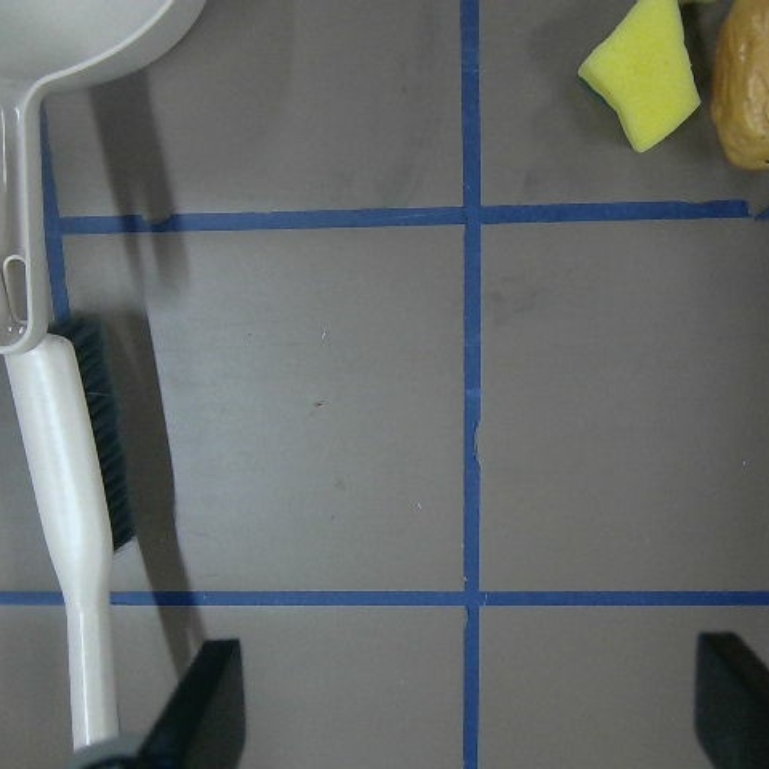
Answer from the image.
The camera is separated from the sponge near (641, 72) by 14.6 inches.
Moving straight along its axis, the tool tip reaches the level of the dustpan handle near (12, 271) after 8.1 inches.
In the photo, the white brush handle near (44, 372) is found to the left of the gripper.
The left/right displacement of the sponge near (641, 72) relative to the tool tip is 4.0 inches right.
To bring the jaws onto the dustpan handle near (12, 271) vertically in the wrist view, the gripper should travel 3.6 inches up.
The side offset from the fingertips to the dustpan handle near (12, 271) works out to 8.2 inches left.
